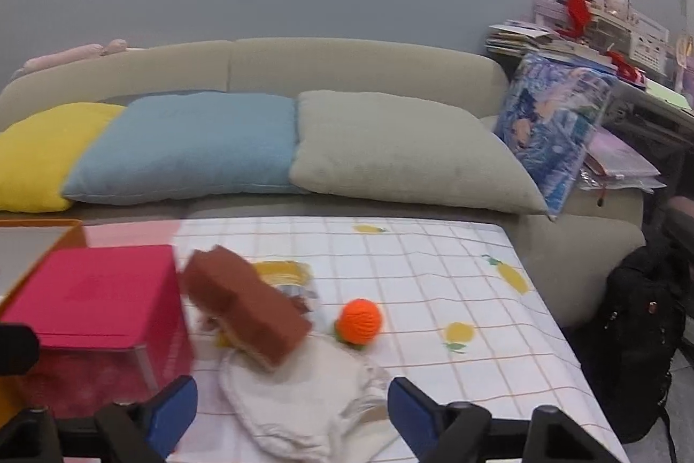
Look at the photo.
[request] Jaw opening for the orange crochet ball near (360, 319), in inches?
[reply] 1.6 in
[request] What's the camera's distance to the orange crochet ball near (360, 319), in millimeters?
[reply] 363 mm
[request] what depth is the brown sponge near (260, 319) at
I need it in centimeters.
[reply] 31.9 cm
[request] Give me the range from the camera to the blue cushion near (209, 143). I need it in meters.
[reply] 0.635 m
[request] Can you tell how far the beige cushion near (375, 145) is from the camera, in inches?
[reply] 24.1 in
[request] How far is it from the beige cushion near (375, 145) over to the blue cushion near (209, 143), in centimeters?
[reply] 27.5 cm
